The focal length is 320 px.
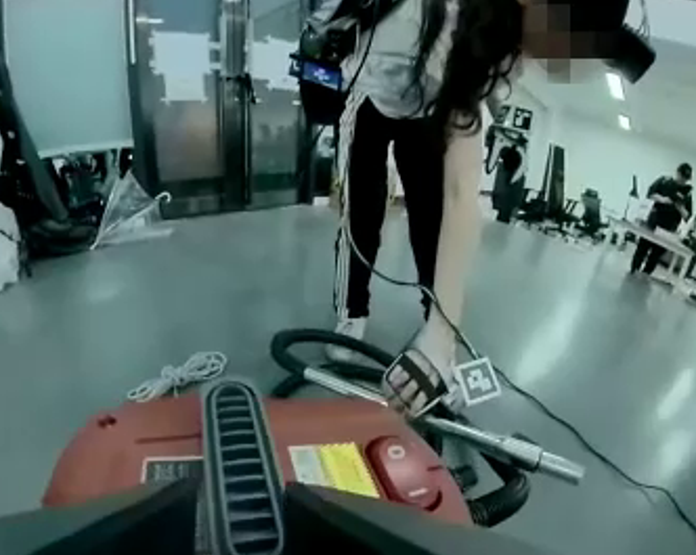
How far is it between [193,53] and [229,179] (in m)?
1.089

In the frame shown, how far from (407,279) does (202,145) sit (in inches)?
77.18

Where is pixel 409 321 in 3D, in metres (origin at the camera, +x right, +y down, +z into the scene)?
(0.251, 0.172, 1.305)

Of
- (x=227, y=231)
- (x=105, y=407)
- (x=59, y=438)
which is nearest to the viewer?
(x=59, y=438)

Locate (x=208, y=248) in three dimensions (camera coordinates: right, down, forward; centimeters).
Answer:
(-83.4, -19.9, 180.8)

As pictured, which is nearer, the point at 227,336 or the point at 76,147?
the point at 227,336

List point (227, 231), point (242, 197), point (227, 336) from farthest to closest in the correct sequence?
point (242, 197)
point (227, 231)
point (227, 336)

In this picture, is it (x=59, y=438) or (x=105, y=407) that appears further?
(x=105, y=407)

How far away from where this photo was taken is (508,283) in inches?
76.81

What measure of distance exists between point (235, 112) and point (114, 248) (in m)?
1.573

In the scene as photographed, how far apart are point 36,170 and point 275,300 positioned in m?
1.628

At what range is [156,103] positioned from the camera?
2.015 meters

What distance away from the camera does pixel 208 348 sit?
3.006 feet

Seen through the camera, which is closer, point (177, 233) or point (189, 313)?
point (189, 313)

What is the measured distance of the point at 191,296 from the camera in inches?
47.86

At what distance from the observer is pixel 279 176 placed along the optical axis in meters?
3.003

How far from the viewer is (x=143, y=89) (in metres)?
1.910

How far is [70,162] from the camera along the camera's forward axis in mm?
1703

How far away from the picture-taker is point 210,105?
7.605ft

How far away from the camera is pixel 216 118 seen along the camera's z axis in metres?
2.390

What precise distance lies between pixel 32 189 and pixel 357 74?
6.042ft

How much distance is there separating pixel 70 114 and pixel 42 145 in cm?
30.5

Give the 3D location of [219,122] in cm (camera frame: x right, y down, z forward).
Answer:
(-99.7, -133.9, 241.3)
